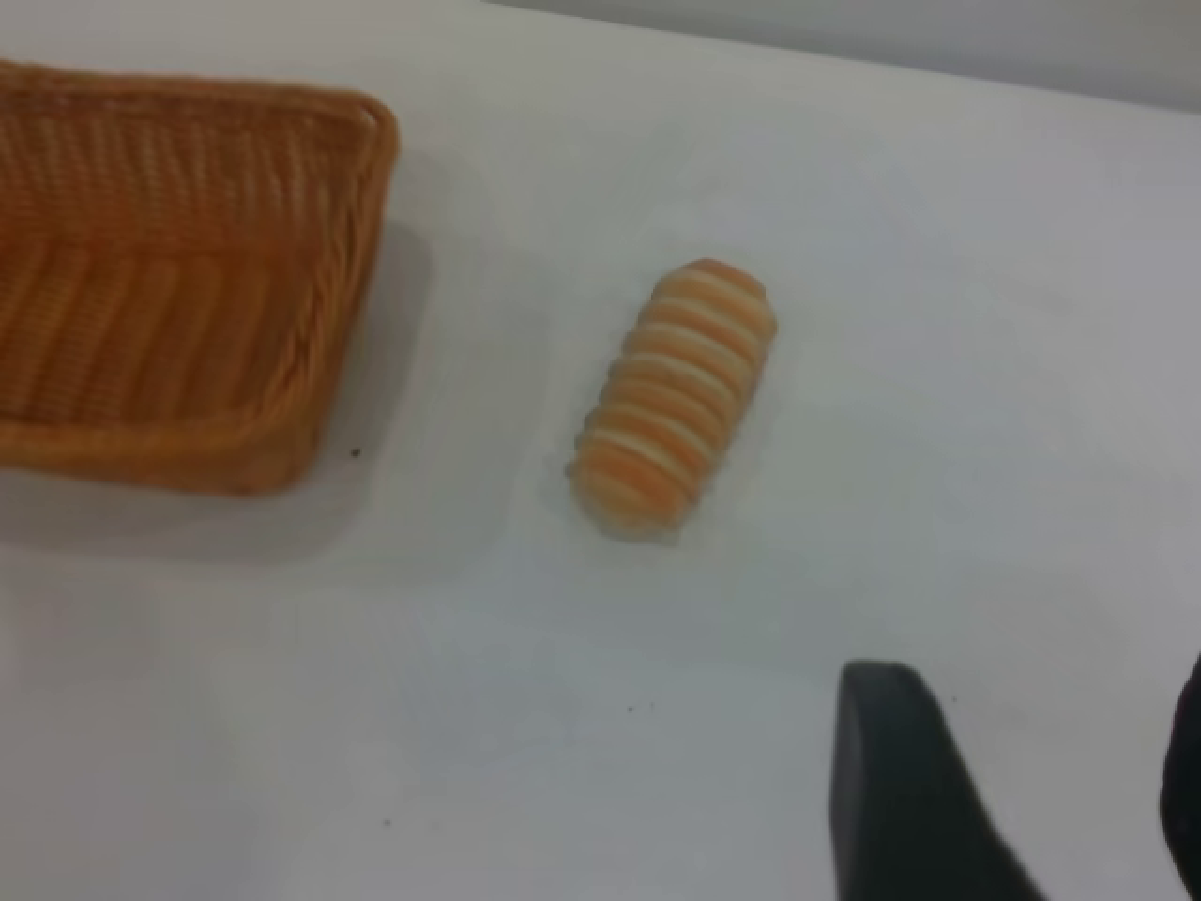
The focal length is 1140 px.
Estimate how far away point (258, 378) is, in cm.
54.7
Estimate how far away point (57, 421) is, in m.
0.54
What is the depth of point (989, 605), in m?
0.49
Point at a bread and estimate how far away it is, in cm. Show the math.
Location: (676, 395)
Edges: (610, 367), (738, 431)
Size in pixels = √((738 − 610)² + (431 − 367)²) = 143 px
Actual size ≈ 6.4 cm
Distance from the camera = focal length × actual size / size in pixels = 1140 × 6.4 / 143 = 51.0 cm
